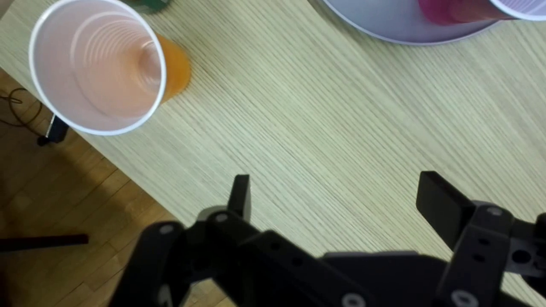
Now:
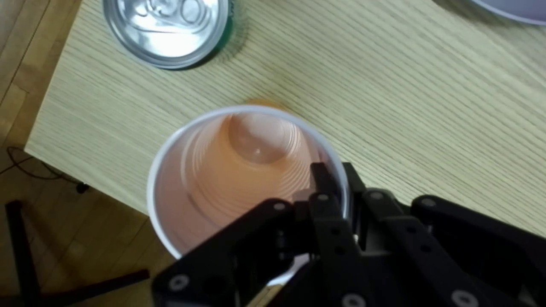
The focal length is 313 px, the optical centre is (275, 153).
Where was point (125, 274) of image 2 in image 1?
[64, 235]
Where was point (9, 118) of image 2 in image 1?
out of view
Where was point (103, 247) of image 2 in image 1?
[48, 204]
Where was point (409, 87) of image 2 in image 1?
[288, 66]
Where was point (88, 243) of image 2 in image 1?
[35, 196]
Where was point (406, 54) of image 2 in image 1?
[289, 40]
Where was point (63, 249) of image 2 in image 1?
[8, 197]
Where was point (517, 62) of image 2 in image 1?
[367, 65]
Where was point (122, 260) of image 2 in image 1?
[64, 221]
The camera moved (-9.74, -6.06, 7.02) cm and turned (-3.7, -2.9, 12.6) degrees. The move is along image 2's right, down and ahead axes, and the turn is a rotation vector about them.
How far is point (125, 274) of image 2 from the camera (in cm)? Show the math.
Same point in image 1: (64, 235)
Lens distortion: small
With the camera's turn undone = (64, 235) rotated by (3.7, 2.9, -12.6) degrees = (109, 252)
Disparity in y = 252 − 274 = -22 px
Pixels from centre = 252 − 153 = 99 px
Depth = (focal length × move down − pixels from centre × move ahead) / disparity = (313 × (-6.06) − 99 × 7.02) / (-22) = (-1896.78 − 694.98) / (-22) = -2591.76 / (-22) = 117.8 cm
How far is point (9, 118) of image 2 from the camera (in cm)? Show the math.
Same point in image 1: out of view, so can't triangulate
Depth by eye ≈ 100.6 cm
